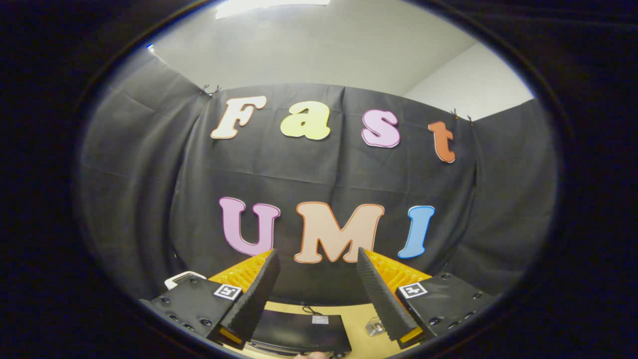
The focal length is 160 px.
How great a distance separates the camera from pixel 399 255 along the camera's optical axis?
64.2cm

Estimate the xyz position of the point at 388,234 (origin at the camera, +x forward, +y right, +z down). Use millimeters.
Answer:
(647, 286, 245)

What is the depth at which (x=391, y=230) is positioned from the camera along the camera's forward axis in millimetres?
650

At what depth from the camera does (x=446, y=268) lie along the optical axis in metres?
0.64

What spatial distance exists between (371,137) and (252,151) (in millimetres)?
556

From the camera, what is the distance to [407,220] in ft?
2.15

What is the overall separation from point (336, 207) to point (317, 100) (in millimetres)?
634

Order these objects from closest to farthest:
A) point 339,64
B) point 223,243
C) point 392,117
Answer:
point 223,243 < point 392,117 < point 339,64

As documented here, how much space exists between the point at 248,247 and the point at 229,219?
0.560ft

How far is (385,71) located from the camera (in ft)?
5.91

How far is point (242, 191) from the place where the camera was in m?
0.66

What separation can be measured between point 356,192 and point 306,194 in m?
0.20

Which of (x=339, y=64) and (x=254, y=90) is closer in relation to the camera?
(x=254, y=90)

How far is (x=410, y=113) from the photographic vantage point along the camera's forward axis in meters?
0.74

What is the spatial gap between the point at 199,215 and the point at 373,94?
46.79 inches

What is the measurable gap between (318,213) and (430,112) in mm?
944

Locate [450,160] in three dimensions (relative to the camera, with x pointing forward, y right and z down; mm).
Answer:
(698, 713, -164)

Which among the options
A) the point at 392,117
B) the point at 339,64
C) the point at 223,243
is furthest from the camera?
the point at 339,64

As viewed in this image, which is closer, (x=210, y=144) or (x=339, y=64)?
(x=210, y=144)

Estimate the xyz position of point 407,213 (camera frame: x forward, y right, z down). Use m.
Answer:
(0.659, 0.385, 0.144)

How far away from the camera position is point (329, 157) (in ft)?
2.25

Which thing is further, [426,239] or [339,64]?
[339,64]

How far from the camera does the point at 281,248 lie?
631 mm
